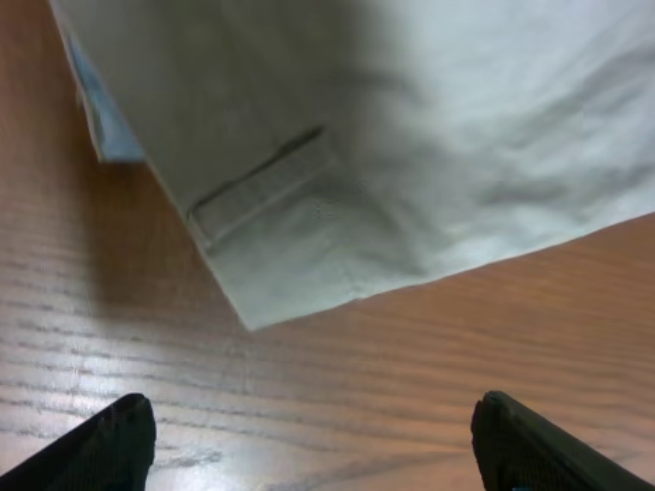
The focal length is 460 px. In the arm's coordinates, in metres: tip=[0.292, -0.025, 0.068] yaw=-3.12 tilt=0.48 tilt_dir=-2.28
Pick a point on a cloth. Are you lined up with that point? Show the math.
Cloth: pixel (391, 141)
Going straight down, the gripper lands at: (241, 324)
Gap right in the image ~ 0.056 m
Gap up in the image ~ 0.068 m
Image right, in the arm's axes = (cos(yaw), sin(yaw)) = (cos(-3.12), sin(-3.12)) = (-1.000, -0.022)
Image up, in the arm's axes = (-sin(yaw), cos(yaw)) = (0.022, -1.000)
Move = gap right * image right + gap up * image up = 0.056 * (-1.000, -0.022) + 0.068 * (0.022, -1.000) = (-0.055, -0.069) m
New position = tip + move = (0.292, -0.025) + (-0.055, -0.069) = (0.237, -0.094) m
Distance to move = sqrt((-0.055)**2 + (-0.069)**2) = 0.088 m
Lined up (within 0.02 m)? 0.088 >= 0.02, so no
